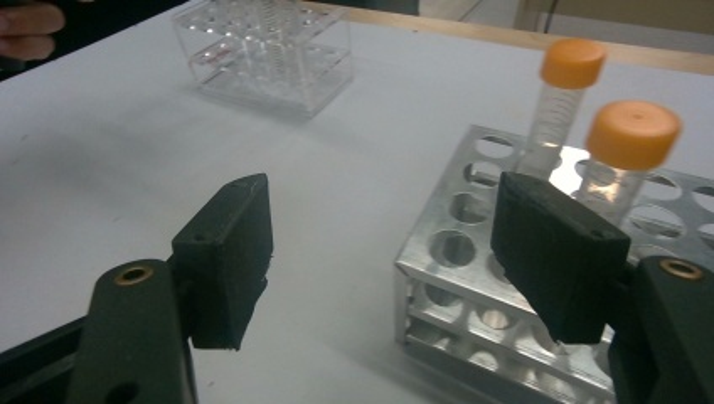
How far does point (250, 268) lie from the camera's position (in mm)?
85

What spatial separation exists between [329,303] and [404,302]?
0.065 metres

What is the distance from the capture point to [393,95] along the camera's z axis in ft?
1.201

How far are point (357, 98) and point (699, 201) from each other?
274mm

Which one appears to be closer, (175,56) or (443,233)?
(443,233)

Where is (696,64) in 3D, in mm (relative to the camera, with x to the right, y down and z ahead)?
(379, -153, 407)

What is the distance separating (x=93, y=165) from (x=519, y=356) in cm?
35.1

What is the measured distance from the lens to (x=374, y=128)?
328mm

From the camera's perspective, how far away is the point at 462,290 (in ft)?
0.442

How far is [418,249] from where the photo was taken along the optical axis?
5.74 inches

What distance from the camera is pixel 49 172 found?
312 millimetres

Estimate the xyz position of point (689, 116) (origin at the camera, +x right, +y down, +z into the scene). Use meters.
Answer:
(0.284, -0.072, 0.311)

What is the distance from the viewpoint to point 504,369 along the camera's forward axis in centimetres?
17.1

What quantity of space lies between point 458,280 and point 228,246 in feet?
0.298

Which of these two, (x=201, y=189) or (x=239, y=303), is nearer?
(x=239, y=303)

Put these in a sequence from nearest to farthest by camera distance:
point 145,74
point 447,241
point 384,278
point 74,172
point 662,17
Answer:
point 447,241
point 384,278
point 74,172
point 145,74
point 662,17

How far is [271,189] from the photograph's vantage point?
28.2 centimetres

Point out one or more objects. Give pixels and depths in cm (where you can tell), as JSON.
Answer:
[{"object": "metal rack", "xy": [458, 253], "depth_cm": 14.9}, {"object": "orange-capped tubes", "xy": [573, 64], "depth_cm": 13.4}, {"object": "clear rack", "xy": [268, 51]}]
